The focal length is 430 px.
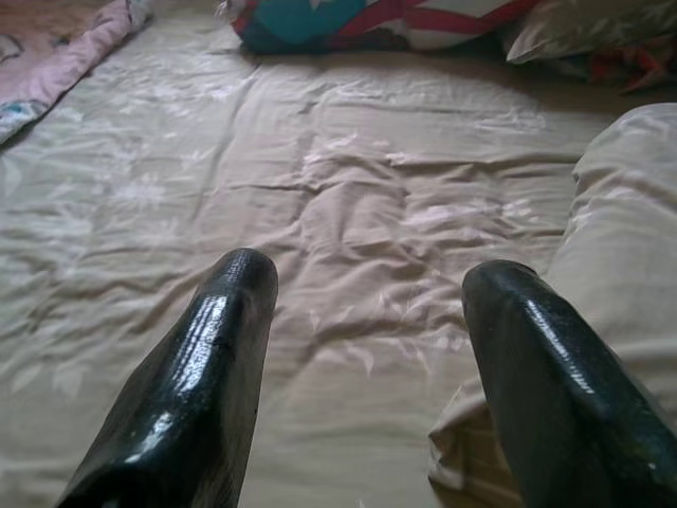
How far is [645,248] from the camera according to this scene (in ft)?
1.334

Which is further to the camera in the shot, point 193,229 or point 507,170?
point 507,170

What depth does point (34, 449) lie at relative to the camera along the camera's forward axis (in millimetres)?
363

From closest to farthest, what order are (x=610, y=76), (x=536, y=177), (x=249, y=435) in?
(x=249, y=435) → (x=536, y=177) → (x=610, y=76)

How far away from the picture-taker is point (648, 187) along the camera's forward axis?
47.3cm

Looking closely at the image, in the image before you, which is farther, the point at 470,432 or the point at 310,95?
the point at 310,95

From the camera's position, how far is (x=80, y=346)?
17.15 inches

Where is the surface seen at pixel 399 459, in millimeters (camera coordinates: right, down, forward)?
(48, 173, 362)

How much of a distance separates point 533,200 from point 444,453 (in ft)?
1.425

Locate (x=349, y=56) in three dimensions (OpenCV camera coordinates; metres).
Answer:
(0.015, -0.461, 0.986)

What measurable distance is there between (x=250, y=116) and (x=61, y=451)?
2.005 feet

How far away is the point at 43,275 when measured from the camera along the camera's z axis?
50.3 cm

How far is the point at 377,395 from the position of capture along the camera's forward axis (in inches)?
15.97

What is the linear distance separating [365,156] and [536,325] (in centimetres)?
65.9

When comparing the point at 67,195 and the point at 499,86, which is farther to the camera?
the point at 499,86

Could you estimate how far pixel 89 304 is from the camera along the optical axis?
1.557 ft

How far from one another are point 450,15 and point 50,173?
2.658ft

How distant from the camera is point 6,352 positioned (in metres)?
0.428

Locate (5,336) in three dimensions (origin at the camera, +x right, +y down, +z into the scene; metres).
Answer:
(-0.352, 0.084, 0.442)

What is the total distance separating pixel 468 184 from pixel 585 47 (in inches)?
17.30

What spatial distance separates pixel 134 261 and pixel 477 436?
430 mm

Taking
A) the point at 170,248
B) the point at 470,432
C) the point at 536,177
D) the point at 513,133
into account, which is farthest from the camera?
the point at 513,133

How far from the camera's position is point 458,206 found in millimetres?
622
